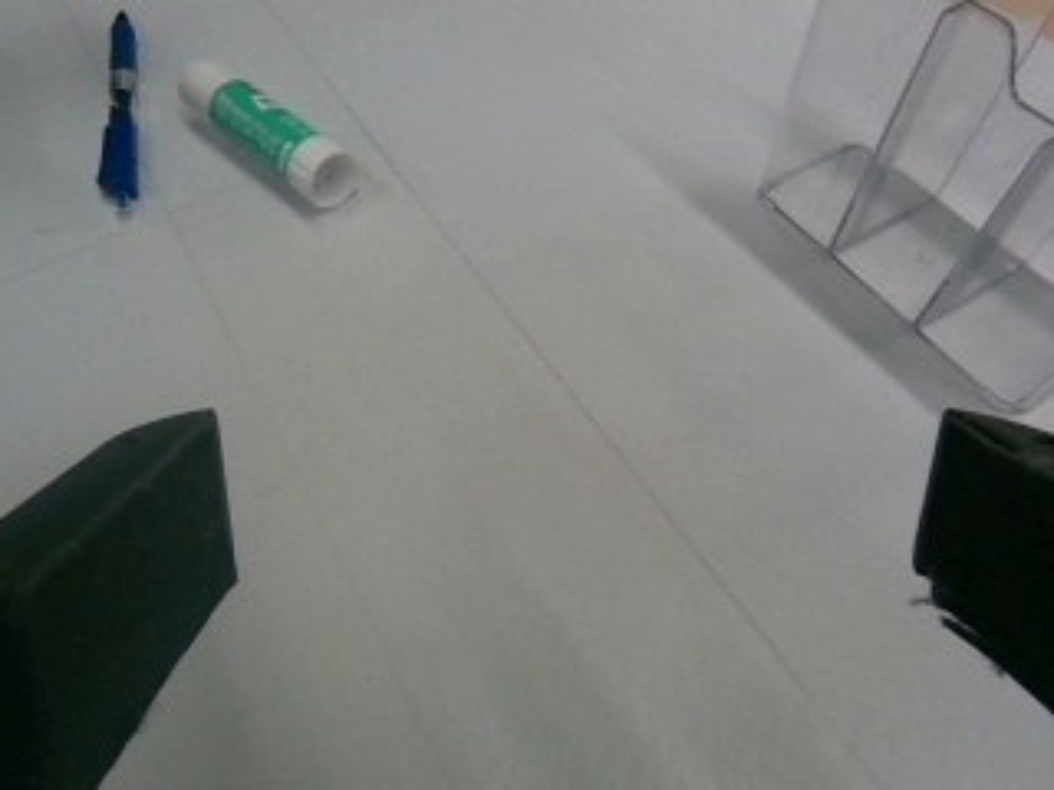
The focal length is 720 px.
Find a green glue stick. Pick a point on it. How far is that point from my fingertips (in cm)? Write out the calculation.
Where the fingertips would meet: at (562, 435), depth ≈ 11.2 cm
Green glue stick: at (304, 156), depth ≈ 27.8 cm
Ahead = object depth − fingertip depth = 27.8 − 11.2 = 16.6 cm
Right of the fingertips ≈ -8.7 cm
Down from the fingertips ≈ -9.9 cm
Distance = √(ahead² + right² + down²) = √(16.6² + (-8.7)² + (-9.9)²) = 21.2 cm
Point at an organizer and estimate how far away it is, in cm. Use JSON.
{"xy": [986, 172], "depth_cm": 20.7}
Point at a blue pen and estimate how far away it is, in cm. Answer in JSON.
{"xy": [116, 179], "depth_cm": 29.8}
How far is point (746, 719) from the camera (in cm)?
18.8
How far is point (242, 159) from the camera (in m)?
0.313
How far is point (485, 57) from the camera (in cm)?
34.6
